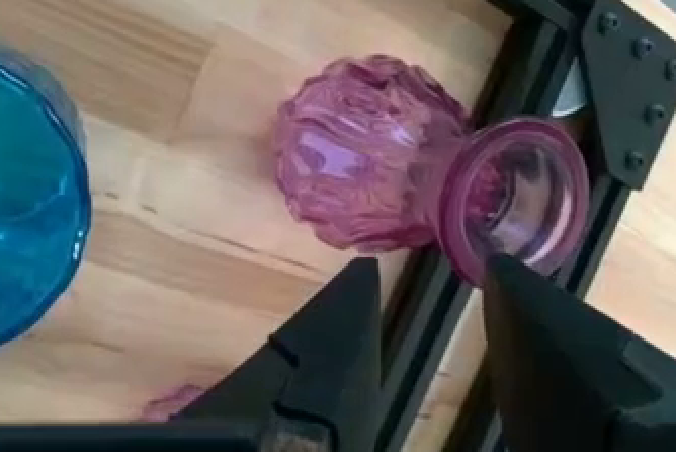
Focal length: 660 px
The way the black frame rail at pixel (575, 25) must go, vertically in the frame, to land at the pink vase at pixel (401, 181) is down.
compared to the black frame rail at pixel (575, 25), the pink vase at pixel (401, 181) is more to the left in this shot.
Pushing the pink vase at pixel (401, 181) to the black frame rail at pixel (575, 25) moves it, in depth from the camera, farther
